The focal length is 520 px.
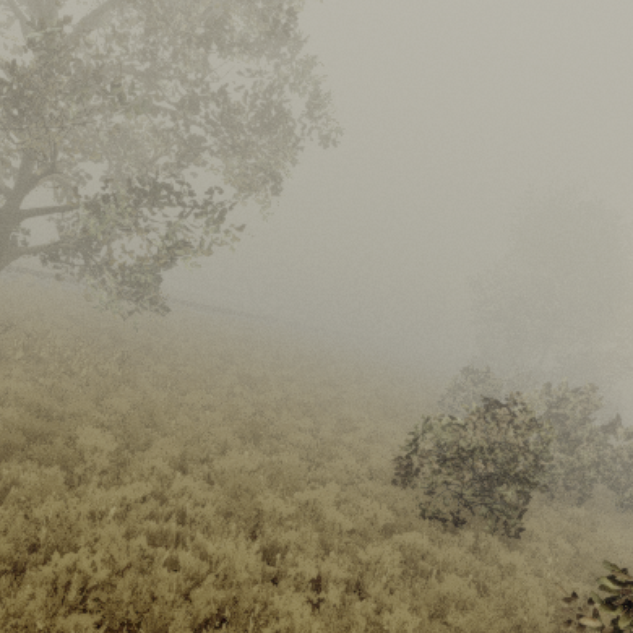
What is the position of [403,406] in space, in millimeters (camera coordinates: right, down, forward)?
(3828, 3879, 22450)

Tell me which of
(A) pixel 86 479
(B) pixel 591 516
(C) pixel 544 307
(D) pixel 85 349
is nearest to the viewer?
(A) pixel 86 479

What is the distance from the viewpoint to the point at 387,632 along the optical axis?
21.0 feet

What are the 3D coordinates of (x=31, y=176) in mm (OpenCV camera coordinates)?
(-7677, -3831, 14457)

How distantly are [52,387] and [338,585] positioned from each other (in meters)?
8.61

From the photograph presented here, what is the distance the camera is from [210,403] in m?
14.5

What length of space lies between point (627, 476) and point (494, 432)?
7391mm

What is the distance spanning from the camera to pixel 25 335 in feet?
50.5

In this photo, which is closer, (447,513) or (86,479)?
(86,479)

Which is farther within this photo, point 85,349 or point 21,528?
point 85,349

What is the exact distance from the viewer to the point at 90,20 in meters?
14.0

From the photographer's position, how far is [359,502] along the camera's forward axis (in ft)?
33.5

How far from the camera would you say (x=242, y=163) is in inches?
618

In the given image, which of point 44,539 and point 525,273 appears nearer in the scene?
point 44,539

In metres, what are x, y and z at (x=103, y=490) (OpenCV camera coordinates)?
(-3.06, 2.51, 7.80)

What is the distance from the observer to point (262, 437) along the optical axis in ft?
42.5

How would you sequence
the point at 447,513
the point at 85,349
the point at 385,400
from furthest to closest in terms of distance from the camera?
the point at 385,400 → the point at 85,349 → the point at 447,513

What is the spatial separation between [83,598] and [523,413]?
9006 mm
